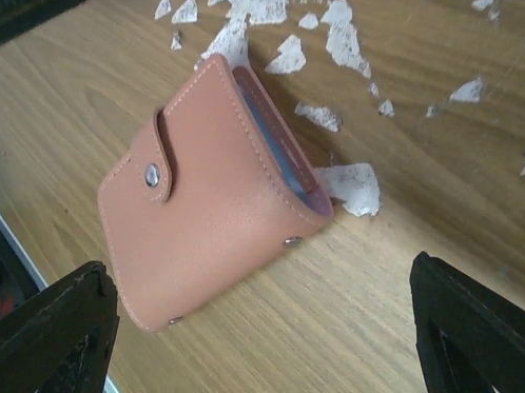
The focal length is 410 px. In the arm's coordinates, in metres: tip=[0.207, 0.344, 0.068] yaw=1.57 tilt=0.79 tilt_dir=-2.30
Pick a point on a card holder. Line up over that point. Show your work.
Card holder: at (208, 203)
Where the gripper would land: (363, 242)
Gap right in the picture ≈ -0.050 m
Gap up in the picture ≈ 0.013 m
Picture right, in the arm's axes = (cos(yaw), sin(yaw)) = (cos(1.57), sin(1.57)) = (0.001, 1.000)
Picture up, in the arm's axes = (-sin(yaw), cos(yaw)) = (-1.000, 0.001)
Move = gap right × picture right + gap up × picture up = -0.050 × (0.001, 1.000) + 0.013 × (-1.000, 0.001) = (-0.013, -0.050) m
Target = tip + move = (0.207, 0.344) + (-0.013, -0.050) = (0.194, 0.294) m
Distance to move = √((-0.013)² + (-0.050)²) = 0.052 m
Lined up already (within 0.02 m)? 0.052 ≥ 0.02, so no
